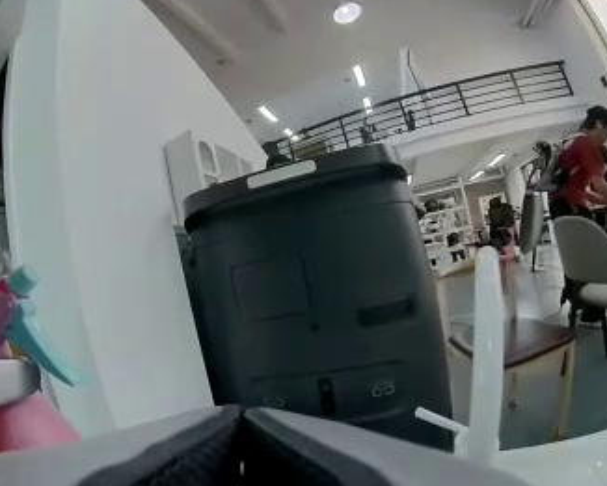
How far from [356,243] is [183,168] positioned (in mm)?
1706

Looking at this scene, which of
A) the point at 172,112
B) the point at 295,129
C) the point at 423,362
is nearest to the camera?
the point at 423,362

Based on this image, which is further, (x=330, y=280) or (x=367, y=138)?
(x=367, y=138)

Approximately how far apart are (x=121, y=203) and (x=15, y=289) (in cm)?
37.6

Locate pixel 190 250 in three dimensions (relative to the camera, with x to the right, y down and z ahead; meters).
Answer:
(-0.287, 0.016, 0.683)

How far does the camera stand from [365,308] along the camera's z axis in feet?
1.840

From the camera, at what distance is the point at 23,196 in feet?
1.174

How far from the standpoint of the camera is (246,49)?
5.305 m

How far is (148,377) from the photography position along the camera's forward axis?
39.3cm

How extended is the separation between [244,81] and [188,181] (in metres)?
4.913

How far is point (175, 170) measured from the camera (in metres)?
1.897

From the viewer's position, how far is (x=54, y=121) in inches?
12.84

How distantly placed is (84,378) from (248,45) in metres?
6.690

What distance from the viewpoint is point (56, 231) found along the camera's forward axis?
0.326m

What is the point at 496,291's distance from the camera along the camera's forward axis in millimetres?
157

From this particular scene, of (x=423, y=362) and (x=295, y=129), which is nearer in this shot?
(x=423, y=362)

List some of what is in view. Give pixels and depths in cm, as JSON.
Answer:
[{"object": "bottle", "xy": [25, 423], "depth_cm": 9.1}]

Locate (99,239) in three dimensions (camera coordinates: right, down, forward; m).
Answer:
(-0.317, -0.012, 0.368)
